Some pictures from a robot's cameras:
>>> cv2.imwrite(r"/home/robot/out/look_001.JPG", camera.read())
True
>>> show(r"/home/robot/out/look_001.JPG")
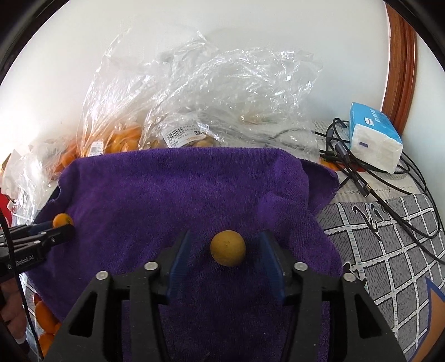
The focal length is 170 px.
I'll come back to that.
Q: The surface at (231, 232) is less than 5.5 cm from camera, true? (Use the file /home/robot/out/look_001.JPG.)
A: No
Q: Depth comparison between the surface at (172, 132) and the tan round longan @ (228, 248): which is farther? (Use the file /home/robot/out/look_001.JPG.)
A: The surface at (172, 132) is the farther one.
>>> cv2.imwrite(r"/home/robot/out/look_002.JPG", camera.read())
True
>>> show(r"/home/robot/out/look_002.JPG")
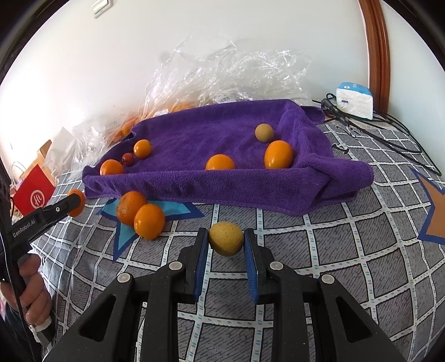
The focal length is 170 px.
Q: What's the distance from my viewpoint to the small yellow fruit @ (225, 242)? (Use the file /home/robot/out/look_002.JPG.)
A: Somewhere near 10.7 cm.
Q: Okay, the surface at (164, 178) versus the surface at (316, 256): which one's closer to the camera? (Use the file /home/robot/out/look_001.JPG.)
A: Closer: the surface at (316, 256)
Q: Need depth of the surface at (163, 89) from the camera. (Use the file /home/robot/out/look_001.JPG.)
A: It's about 23.5 cm away.
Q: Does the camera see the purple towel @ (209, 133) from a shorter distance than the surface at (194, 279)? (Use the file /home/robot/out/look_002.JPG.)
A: No
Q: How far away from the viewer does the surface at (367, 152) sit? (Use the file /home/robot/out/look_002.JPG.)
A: The camera is 17.6 cm from the surface at (367, 152).
